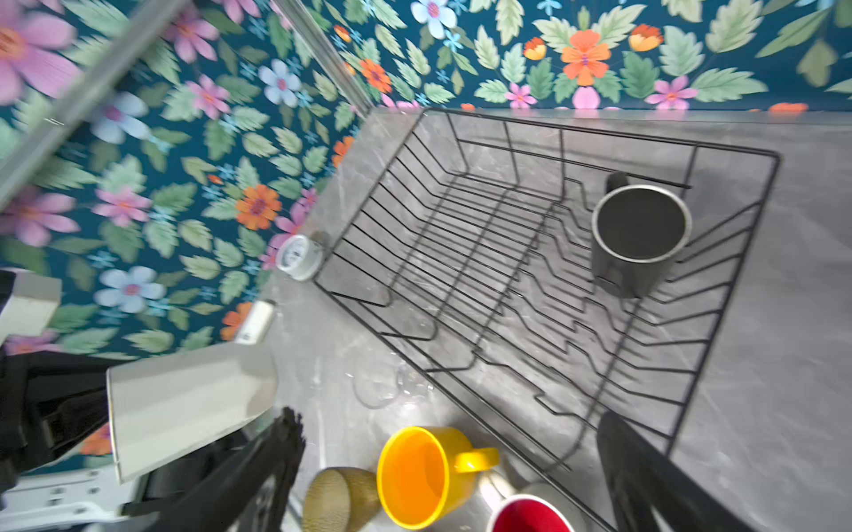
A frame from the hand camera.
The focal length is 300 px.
**which direction does the white mug seen at column 501, row 495 need to be dragged to reach the black mug seen at column 640, row 217, right or left?**
right

**which way does the dish rack seen at column 457, row 268 need to move to get to the black mug seen at column 640, row 217? left or right?**
right

**Look at the dish rack seen at column 457, row 268. Is the black mug seen at column 640, row 217 closer to the camera than that, or farther?**
closer

**Taking the dish rack seen at column 457, row 268 as the starting point, is the white mug seen at column 501, row 495 up or down in the frame?**
down

**which direction in depth does the white mug seen at column 501, row 495 travel to get to the dish rack seen at column 457, row 268: farther from the camera or closer to it?**
farther

**In the image, is the white mug seen at column 501, row 495 up or down from the black mug seen at column 640, row 217?**
down

